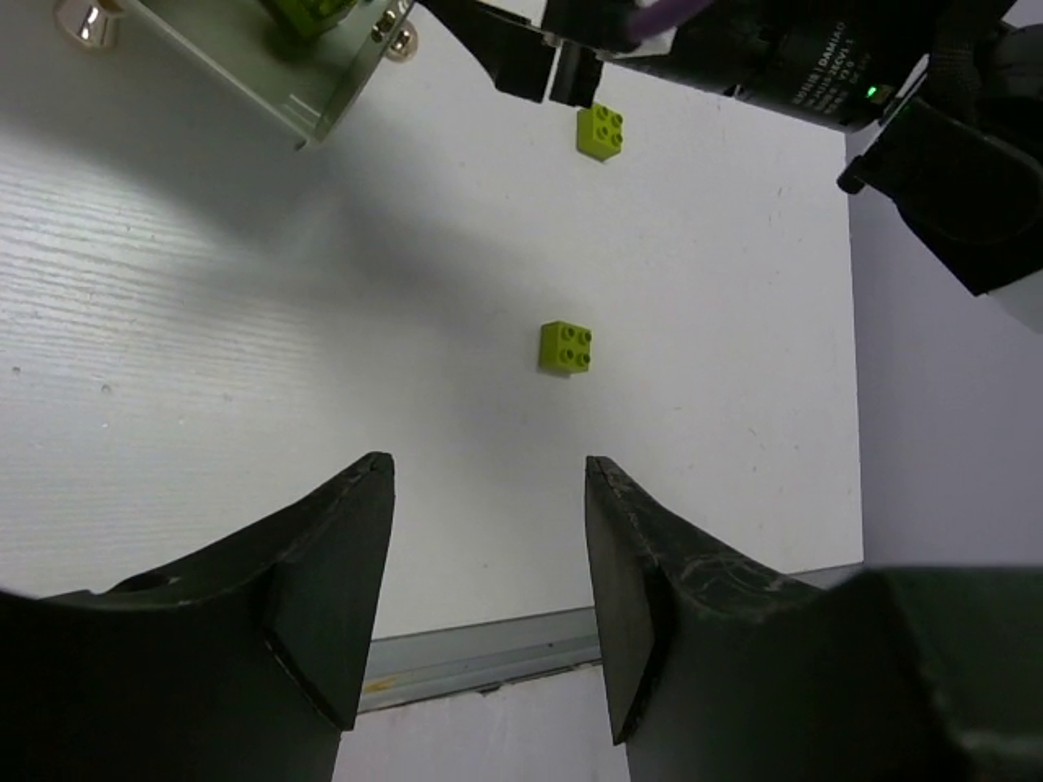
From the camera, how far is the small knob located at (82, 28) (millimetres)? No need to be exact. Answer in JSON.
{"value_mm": 296}

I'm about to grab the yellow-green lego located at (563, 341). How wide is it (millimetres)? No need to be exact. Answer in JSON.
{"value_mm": 36}

